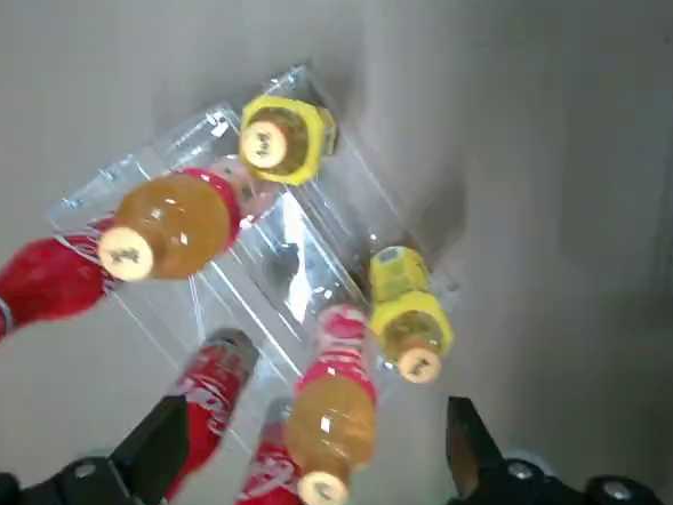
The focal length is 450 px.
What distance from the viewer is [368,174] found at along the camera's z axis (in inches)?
19.47

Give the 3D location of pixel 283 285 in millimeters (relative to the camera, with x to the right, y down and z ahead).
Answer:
(-63, 40, 538)

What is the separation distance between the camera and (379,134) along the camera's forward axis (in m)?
0.483

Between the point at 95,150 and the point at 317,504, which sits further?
the point at 95,150

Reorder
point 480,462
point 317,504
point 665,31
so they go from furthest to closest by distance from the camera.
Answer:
point 665,31
point 317,504
point 480,462

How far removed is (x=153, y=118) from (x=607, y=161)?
1.635 ft

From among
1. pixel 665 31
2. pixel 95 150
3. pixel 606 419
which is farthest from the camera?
pixel 606 419

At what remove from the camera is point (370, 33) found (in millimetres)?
456

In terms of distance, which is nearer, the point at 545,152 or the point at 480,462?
the point at 480,462

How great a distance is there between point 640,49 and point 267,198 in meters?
0.402

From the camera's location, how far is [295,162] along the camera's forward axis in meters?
0.310

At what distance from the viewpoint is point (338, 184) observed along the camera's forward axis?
0.499 m

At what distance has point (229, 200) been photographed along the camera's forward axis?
302 mm

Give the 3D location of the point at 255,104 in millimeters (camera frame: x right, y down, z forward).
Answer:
(-58, -107, 322)

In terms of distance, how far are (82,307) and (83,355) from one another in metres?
0.392

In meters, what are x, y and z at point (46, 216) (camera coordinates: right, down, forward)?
(-0.349, -0.043, 0.537)

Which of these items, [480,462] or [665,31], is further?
[665,31]

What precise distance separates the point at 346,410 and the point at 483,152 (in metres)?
0.319

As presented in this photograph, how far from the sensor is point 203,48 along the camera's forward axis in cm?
47.0

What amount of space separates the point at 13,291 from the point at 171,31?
13.83 inches

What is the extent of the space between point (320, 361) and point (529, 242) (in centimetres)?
29.5

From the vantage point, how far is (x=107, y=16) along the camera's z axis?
0.468 m

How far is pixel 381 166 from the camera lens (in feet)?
1.615
